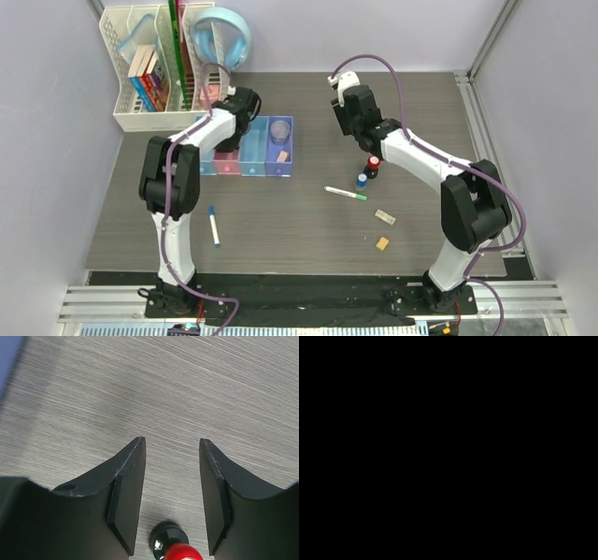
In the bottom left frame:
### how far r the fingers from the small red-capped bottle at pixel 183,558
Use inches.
4.9 in in a straight line.

